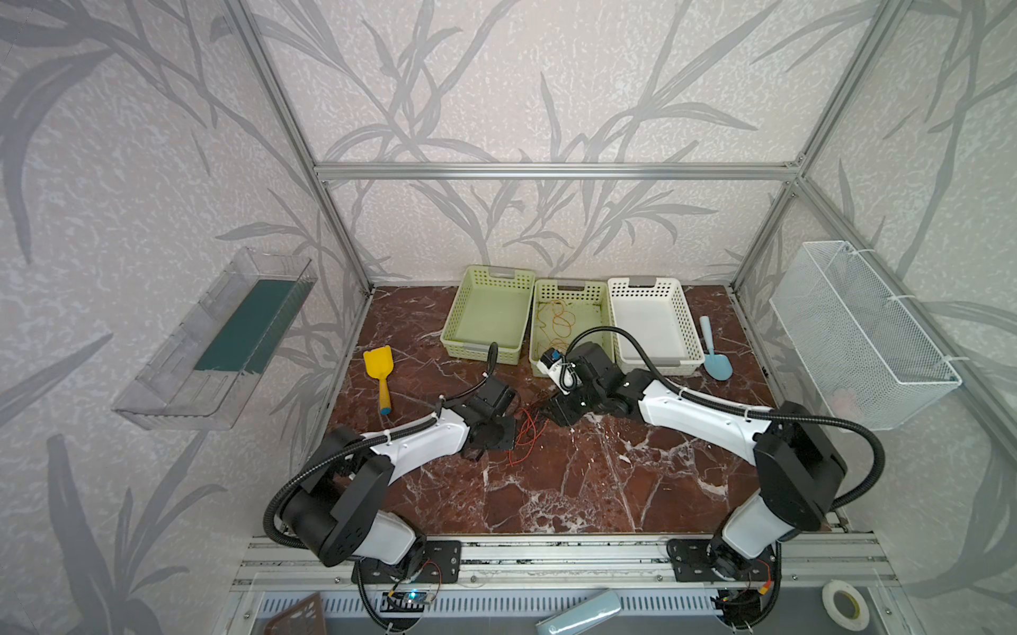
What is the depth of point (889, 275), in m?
0.74
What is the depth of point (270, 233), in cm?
84.6
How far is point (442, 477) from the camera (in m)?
0.86
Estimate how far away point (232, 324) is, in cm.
71.8
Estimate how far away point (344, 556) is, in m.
0.45
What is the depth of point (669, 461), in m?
0.88
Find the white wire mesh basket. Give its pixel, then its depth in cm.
(875, 361), 63.4 cm
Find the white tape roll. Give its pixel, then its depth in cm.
(833, 586), 72.2 cm
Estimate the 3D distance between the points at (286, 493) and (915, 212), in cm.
106.6
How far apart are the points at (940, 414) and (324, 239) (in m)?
1.37
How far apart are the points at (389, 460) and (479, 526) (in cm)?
42.8
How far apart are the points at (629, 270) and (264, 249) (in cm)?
97.2
